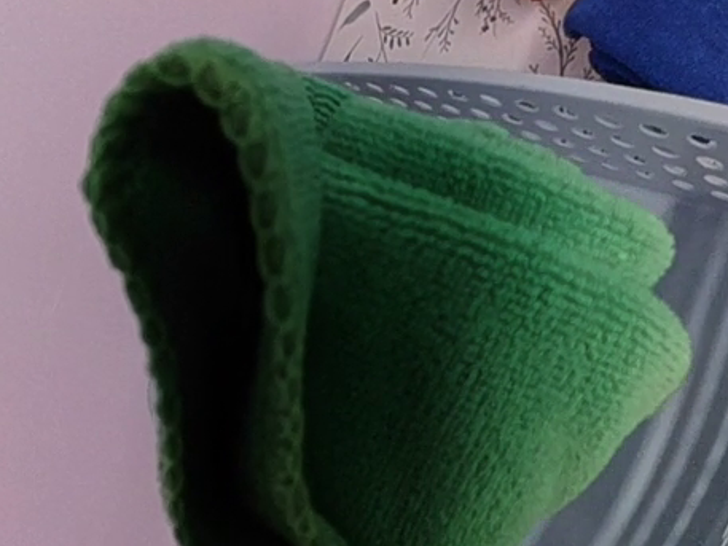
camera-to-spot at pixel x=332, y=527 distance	0.064 m
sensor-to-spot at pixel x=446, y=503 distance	0.062 m
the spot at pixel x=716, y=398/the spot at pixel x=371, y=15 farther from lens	the spot at pixel x=371, y=15
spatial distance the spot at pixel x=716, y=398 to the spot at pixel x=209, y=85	0.195 m
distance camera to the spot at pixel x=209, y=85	0.050 m
